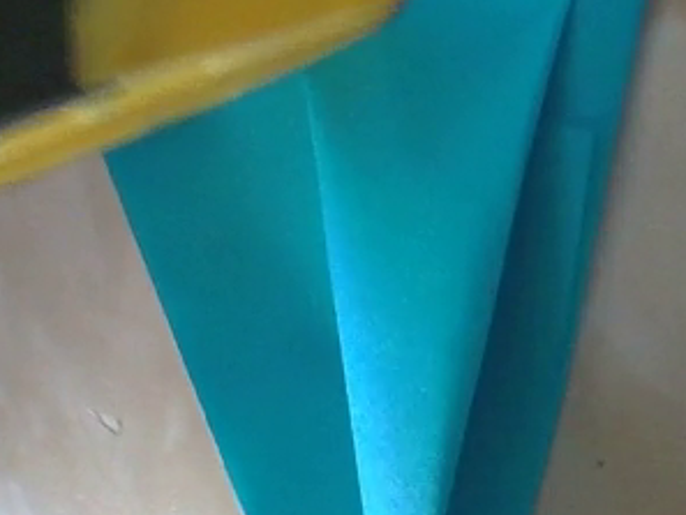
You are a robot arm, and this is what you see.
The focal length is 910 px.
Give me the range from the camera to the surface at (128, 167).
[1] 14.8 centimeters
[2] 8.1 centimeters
[1]
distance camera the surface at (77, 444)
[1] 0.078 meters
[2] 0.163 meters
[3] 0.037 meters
[2]
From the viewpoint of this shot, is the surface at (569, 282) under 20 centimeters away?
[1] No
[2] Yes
[2]
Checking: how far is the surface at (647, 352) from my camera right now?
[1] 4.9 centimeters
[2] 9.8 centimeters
[2]
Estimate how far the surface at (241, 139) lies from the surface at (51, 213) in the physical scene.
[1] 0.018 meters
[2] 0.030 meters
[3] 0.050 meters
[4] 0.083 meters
[3]
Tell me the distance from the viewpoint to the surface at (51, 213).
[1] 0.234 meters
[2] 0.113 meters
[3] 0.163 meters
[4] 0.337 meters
[3]
